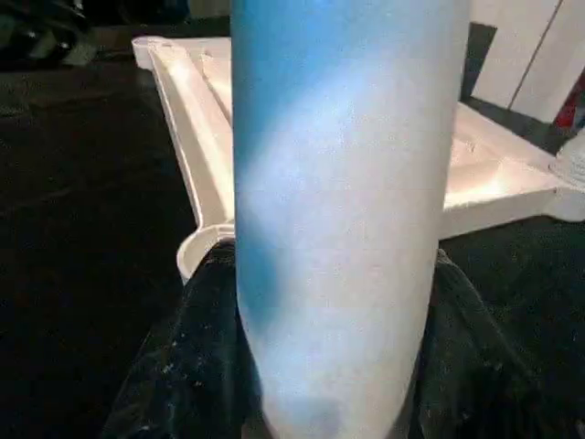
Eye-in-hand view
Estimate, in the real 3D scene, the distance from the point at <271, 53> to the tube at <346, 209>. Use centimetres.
3.0 cm
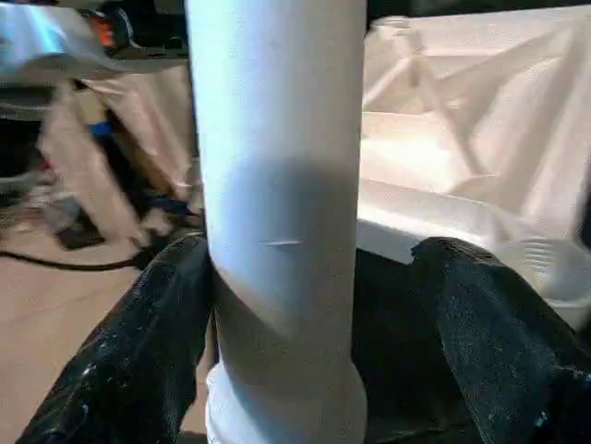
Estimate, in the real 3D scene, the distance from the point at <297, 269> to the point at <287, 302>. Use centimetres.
0.9 cm
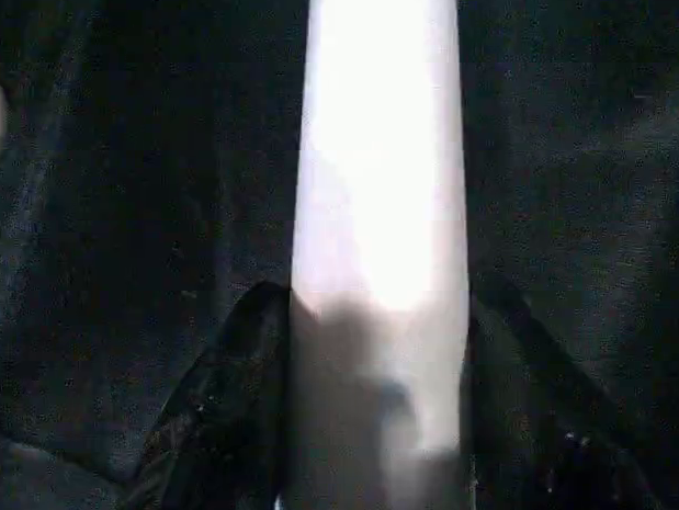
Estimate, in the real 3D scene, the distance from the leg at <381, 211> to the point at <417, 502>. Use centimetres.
5.4 cm
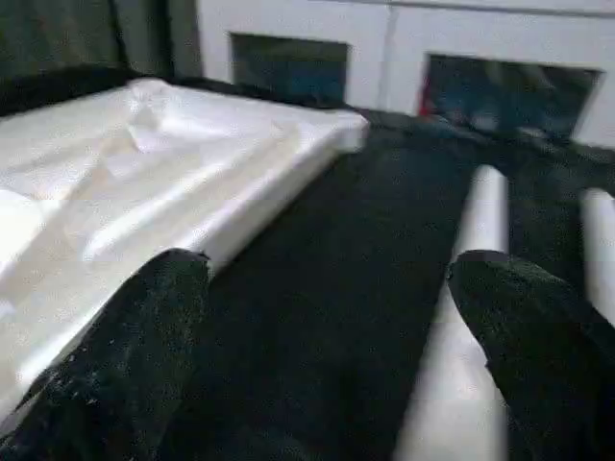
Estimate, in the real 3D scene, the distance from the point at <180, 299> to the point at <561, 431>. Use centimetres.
7.6 cm
